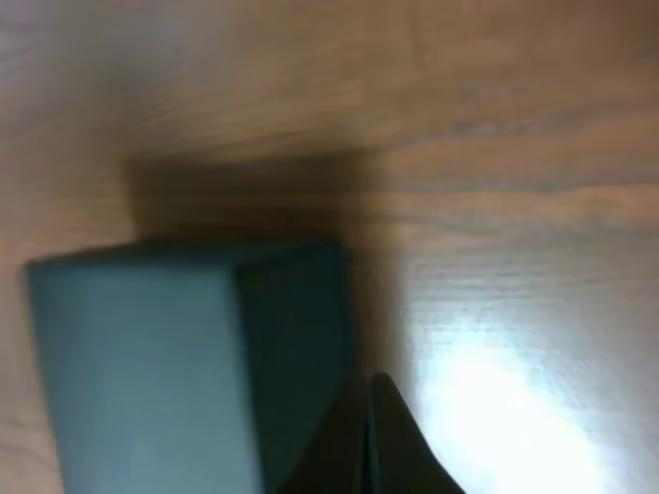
Work out which of the surface at (190, 117) and the surface at (378, 143) is closer to the camera. The surface at (378, 143)
What's the as-the-crow-flies distance from the surface at (44, 286) to the surface at (613, 280)? Use inches. Don't use digits. Twelve inches
For the surface at (44, 286) and the surface at (463, 153), how much farther from the camera is the first? Use inches. Don't use digits. Three inches
Find the depth of the surface at (397, 383). Use inches. Don't use digits. Ten inches
Is the surface at (613, 280) less than 15 inches away from where the picture was taken? True or false? True
